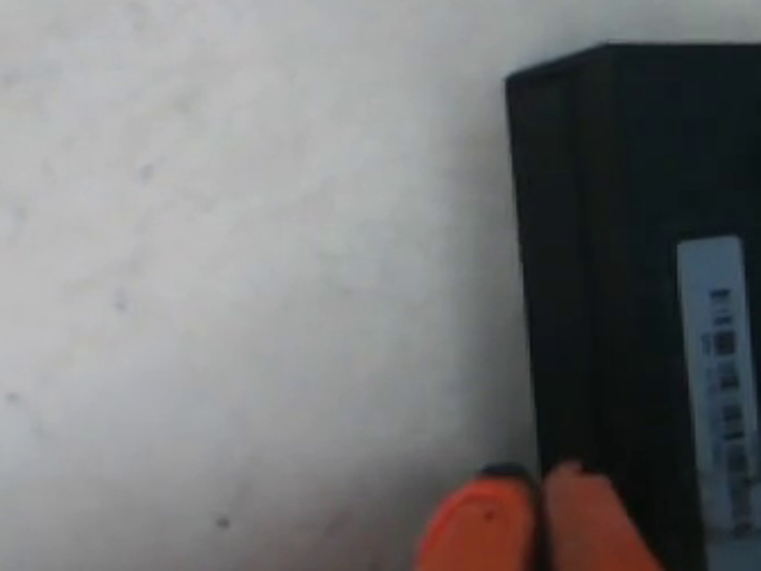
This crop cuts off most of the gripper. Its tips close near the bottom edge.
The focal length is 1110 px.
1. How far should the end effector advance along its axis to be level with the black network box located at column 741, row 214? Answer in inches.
Roughly 0.7 in ahead of the tips.
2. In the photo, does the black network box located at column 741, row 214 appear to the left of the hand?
no
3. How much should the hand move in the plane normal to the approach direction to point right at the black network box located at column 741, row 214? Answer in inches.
It's 0.9 in to the right and 1.3 in up in the gripper's frame.
